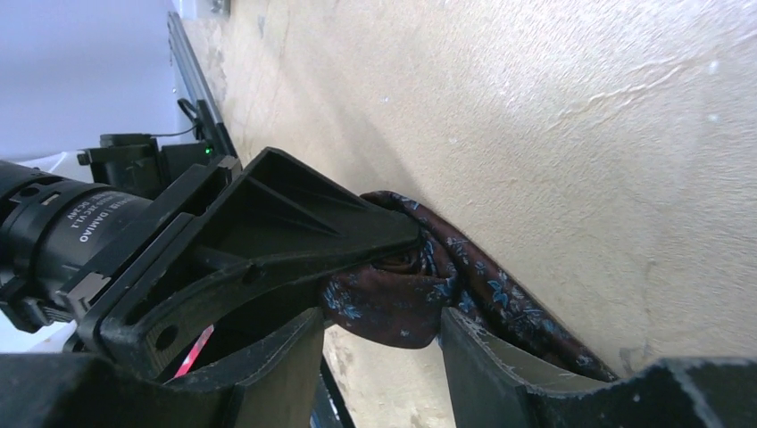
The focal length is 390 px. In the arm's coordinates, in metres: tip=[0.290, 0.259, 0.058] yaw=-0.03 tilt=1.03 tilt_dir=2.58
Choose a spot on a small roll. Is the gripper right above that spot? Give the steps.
Small roll: pixel (393, 308)
Where the gripper would land: (444, 290)
Gap right in the picture ~ -0.012 m
Gap up in the picture ~ -0.007 m
Picture right, in the arm's axes = (cos(yaw), sin(yaw)) = (cos(-0.03), sin(-0.03)) = (1.000, -0.030)
Picture up, in the arm's axes = (-sin(yaw), cos(yaw)) = (0.030, 1.000)
Move = gap right * picture right + gap up * picture up = -0.012 * (1.000, -0.030) + (-0.007) * (0.030, 1.000) = (-0.012, -0.007) m
New position = tip + move = (0.290, 0.259) + (-0.012, -0.007) = (0.278, 0.252) m
Length of the move = sqrt((-0.012)**2 + (-0.007)**2) = 0.014 m
Lined up (within 0.02 m)? 0.014 < 0.02, so yes
